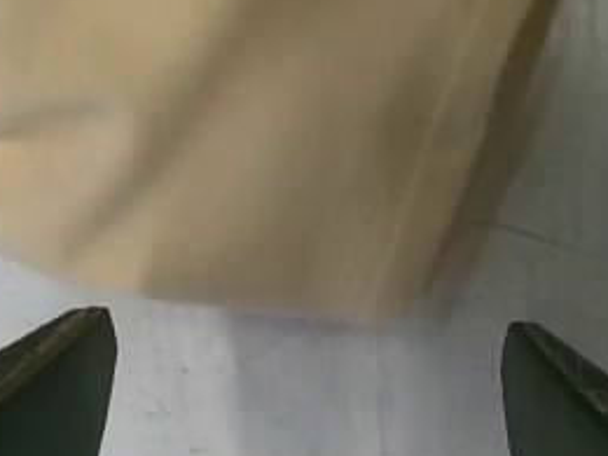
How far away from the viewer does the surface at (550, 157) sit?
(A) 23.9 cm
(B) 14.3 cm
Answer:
B
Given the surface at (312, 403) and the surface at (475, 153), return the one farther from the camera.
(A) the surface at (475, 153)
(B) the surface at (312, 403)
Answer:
B
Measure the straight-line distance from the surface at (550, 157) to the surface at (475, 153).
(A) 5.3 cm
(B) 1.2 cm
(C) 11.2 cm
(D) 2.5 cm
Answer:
B
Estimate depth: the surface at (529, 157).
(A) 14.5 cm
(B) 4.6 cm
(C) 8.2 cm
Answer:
A
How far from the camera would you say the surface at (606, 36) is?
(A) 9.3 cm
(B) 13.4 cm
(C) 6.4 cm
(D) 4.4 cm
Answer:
B
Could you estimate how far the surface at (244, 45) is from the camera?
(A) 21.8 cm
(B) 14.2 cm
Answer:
B
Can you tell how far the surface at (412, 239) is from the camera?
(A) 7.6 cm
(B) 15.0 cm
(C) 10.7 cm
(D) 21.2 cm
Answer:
B
